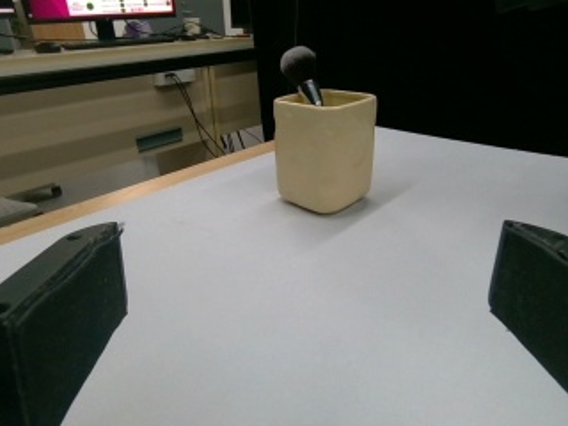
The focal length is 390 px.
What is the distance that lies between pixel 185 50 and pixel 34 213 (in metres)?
1.041

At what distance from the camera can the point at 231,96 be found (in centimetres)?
174.3

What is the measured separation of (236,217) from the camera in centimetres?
40.1

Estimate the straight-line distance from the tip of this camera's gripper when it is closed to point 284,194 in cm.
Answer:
30.6

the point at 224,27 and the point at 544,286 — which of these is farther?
the point at 224,27

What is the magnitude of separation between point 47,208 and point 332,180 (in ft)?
6.384

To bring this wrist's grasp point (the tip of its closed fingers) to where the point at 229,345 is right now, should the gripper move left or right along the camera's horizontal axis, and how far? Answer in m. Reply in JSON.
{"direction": "left", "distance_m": 0.038}

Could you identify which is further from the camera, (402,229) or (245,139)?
(245,139)

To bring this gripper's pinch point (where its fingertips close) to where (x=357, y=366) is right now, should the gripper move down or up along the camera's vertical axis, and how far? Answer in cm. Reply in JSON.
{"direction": "down", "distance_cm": 8.1}

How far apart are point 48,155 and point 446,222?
137.5cm

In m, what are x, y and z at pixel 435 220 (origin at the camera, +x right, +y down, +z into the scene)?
(0.147, 0.008, 0.382)

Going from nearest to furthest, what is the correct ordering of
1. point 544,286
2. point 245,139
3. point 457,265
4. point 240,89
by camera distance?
point 544,286 < point 457,265 < point 240,89 < point 245,139

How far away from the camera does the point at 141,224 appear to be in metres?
0.394

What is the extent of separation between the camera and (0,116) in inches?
46.11

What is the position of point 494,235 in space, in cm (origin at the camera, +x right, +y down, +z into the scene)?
(18.8, 2.0, 35.3)

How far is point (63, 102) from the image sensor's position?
1286mm

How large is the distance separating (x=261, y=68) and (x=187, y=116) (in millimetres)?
376

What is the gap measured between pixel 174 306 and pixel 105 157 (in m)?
1.363

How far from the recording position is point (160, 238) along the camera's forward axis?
14.48 inches

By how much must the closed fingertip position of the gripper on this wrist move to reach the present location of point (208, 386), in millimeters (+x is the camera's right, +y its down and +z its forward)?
(-46, 90, 100)

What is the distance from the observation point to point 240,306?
0.276 metres

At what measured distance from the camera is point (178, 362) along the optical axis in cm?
22.9

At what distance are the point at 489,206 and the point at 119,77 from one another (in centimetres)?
103.4

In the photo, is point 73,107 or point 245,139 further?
point 245,139

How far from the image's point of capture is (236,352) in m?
0.236

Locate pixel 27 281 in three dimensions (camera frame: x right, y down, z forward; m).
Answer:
(-0.044, 0.012, 0.063)

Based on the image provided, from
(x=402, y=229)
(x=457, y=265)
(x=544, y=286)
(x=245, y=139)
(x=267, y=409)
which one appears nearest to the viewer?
(x=544, y=286)
